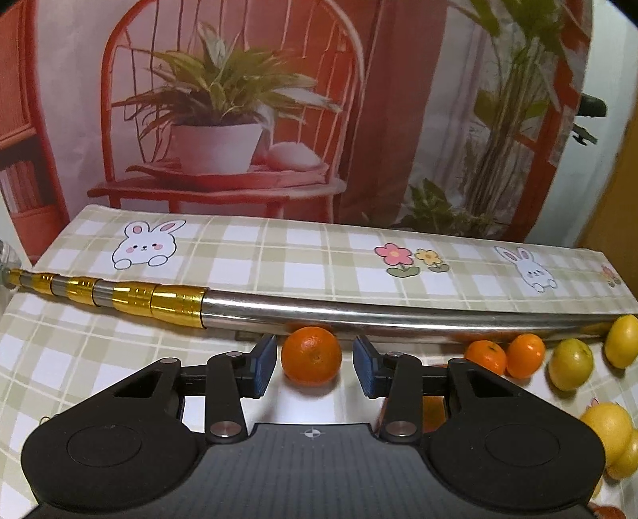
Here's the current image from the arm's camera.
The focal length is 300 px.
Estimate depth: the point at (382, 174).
0.464 m
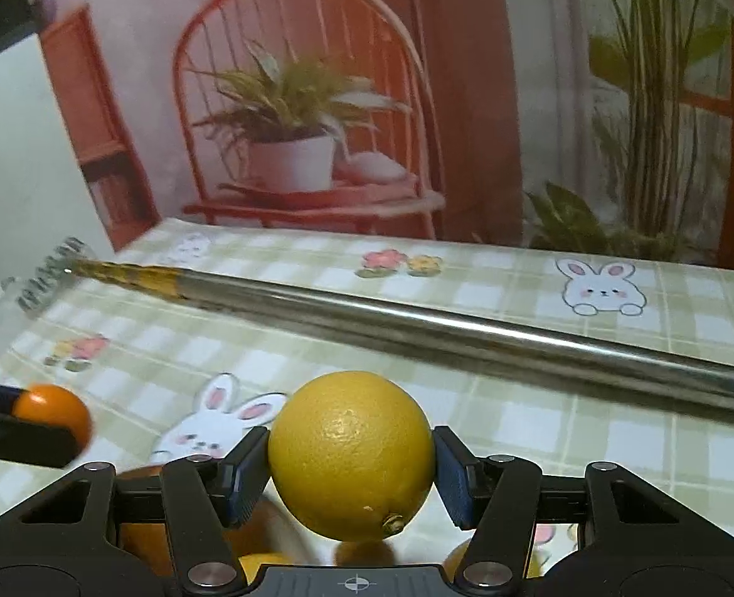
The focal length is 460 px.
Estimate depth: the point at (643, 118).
0.476 m
